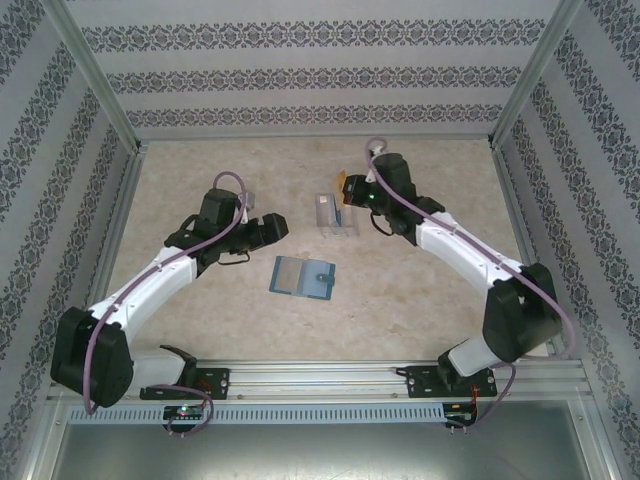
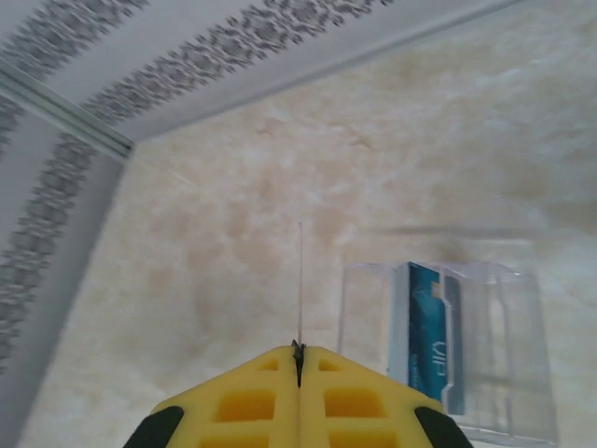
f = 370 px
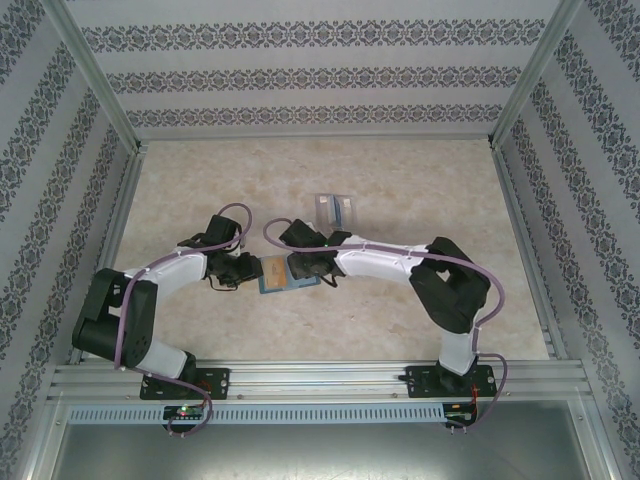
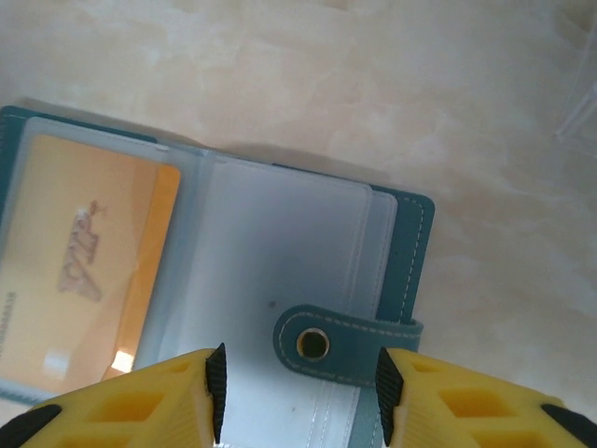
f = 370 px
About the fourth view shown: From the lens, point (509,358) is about 13 cm away.
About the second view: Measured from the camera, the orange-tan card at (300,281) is 37 cm away.
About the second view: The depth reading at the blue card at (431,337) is 23 cm.
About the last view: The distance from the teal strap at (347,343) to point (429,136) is 8 cm.
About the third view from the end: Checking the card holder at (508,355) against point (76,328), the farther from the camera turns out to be point (76,328).
